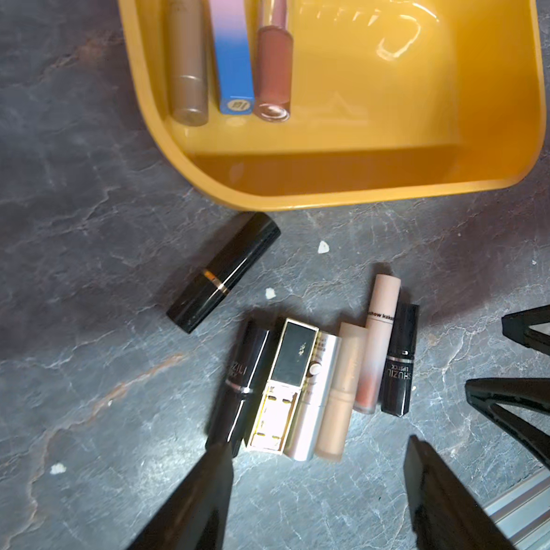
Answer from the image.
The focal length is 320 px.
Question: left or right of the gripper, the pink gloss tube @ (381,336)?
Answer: right

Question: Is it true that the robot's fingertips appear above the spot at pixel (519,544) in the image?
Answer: yes

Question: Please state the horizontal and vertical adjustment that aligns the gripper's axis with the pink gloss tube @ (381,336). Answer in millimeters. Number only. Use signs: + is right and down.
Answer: [44, 47]

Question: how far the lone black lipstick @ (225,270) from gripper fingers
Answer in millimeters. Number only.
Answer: 118

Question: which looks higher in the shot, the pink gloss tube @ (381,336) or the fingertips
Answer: the pink gloss tube @ (381,336)

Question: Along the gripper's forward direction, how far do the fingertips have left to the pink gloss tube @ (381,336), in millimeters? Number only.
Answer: 121

